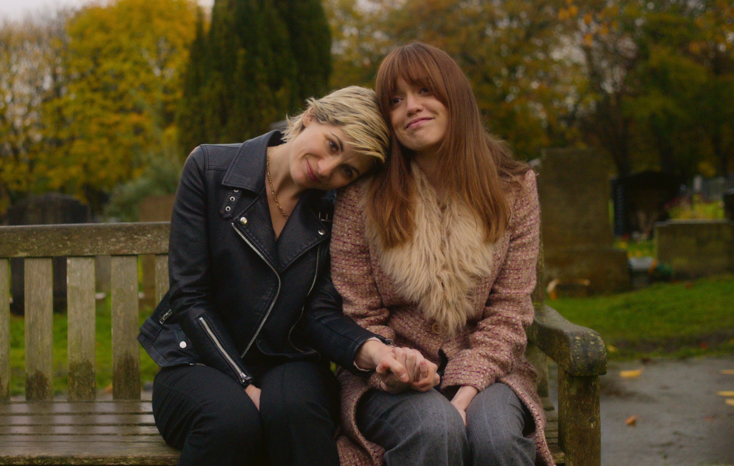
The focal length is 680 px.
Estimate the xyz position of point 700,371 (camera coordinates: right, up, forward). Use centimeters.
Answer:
(249, -103, 512)

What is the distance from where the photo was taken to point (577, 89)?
23.4m

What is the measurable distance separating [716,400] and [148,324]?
11.8 feet

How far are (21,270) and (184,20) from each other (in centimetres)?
2290

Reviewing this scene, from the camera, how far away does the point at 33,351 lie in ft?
9.86

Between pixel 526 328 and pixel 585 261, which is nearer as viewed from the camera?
pixel 526 328

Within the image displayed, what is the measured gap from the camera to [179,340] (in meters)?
2.54

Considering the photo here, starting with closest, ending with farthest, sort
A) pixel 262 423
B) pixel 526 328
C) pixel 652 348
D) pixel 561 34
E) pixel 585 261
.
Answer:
pixel 262 423
pixel 526 328
pixel 652 348
pixel 585 261
pixel 561 34

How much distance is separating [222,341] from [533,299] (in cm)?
136

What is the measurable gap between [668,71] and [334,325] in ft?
86.2

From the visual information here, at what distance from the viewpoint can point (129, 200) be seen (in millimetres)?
19203

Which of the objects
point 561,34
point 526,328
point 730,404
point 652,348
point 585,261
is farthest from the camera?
point 561,34

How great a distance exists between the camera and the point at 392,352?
2.30 meters

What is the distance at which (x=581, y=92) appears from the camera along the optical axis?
77.5ft

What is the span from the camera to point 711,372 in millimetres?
5066

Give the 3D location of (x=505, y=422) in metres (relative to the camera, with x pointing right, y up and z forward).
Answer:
(0.44, -0.61, 2.18)

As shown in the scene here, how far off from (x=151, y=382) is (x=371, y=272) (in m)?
2.77

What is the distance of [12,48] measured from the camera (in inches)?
1096

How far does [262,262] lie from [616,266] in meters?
6.91

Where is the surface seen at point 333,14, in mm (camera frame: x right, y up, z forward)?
(-1294, 8344, 26094)

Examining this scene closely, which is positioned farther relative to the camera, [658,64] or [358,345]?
[658,64]

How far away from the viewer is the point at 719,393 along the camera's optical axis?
452 centimetres

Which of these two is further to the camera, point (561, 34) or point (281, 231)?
point (561, 34)
